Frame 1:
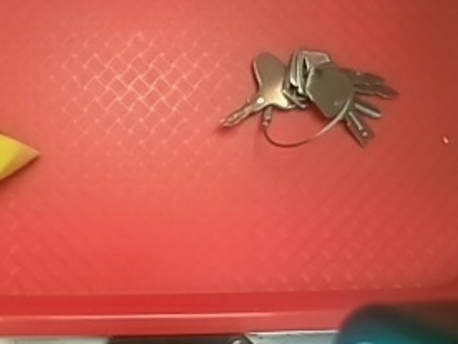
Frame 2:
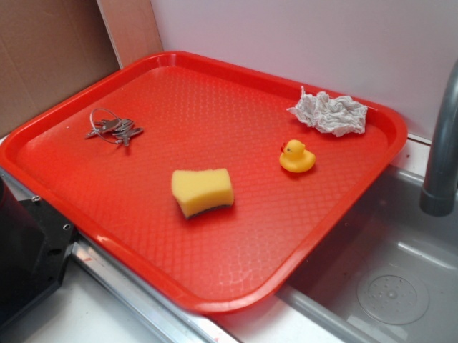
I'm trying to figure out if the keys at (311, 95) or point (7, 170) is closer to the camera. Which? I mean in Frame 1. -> Point (7, 170)
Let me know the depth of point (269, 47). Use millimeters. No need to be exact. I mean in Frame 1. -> 301 mm
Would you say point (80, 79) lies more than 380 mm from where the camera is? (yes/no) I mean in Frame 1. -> No
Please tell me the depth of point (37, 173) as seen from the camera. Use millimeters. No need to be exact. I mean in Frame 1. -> 270 mm
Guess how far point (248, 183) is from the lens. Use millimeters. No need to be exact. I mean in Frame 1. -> 290 mm
